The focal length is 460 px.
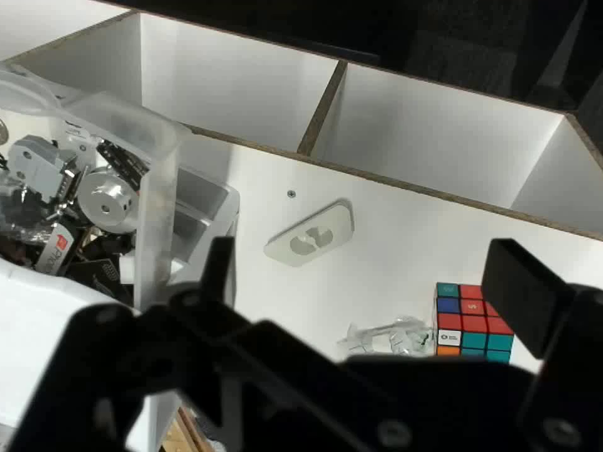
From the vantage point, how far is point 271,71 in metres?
0.654

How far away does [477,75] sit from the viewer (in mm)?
1080

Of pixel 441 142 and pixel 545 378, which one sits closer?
pixel 545 378

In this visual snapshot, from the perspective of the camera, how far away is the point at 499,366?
0.317ft

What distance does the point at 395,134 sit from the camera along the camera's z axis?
2.219ft

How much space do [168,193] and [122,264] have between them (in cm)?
7.5

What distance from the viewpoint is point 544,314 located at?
5.16 inches

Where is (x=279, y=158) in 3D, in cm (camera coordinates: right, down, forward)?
(-1.9, -5.6, 38.5)

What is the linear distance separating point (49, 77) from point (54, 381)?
1.642 ft

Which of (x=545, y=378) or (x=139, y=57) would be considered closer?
(x=545, y=378)

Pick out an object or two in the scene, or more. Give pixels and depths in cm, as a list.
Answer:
- paper (409, 338): 45.8 cm
- drawer (160, 213): 26.0 cm

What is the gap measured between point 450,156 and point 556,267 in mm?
318

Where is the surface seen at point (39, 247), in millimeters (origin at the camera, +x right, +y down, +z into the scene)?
(-186, 15, 319)

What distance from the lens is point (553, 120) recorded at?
2.045ft

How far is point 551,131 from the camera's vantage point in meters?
0.632

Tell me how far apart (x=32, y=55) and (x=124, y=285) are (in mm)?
303

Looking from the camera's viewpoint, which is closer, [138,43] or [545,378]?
[545,378]

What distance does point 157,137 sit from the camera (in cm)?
24.1
